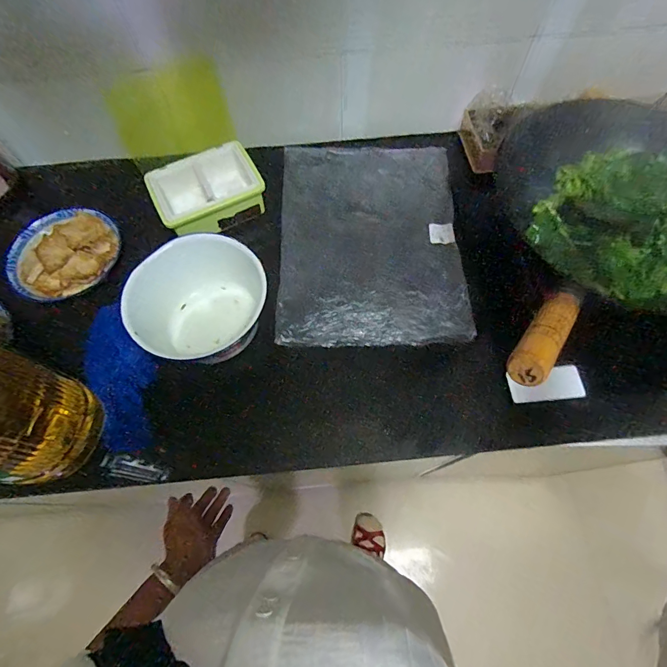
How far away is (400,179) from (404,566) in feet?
3.35

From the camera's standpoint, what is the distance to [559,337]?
336 millimetres

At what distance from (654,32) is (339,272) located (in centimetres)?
68.0

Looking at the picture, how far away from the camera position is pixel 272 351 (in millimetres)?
583

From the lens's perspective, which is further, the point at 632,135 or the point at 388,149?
the point at 388,149

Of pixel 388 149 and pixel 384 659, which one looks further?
pixel 388 149

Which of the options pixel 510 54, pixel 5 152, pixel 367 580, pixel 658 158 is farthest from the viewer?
pixel 5 152

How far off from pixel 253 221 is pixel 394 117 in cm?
33.1

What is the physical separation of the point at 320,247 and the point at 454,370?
286mm

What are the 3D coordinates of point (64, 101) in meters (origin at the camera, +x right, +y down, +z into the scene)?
(-0.563, -0.486, 0.831)

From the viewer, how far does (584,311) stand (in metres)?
0.55

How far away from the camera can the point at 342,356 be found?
1.923 feet

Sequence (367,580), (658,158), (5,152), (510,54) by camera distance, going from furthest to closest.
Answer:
1. (5,152)
2. (510,54)
3. (658,158)
4. (367,580)

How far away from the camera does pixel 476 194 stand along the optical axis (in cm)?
65.3

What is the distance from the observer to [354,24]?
612 mm

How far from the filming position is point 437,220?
0.67m

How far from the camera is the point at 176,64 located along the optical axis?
0.65 metres

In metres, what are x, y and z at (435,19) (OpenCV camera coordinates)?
(0.159, -0.491, 0.622)

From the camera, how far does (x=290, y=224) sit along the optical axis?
659 millimetres

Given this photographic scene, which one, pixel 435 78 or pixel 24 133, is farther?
pixel 24 133

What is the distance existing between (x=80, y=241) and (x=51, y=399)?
0.27m

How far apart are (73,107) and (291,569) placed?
101.5 cm

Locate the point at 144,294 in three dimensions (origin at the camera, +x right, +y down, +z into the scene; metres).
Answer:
(-0.264, -0.054, 0.554)
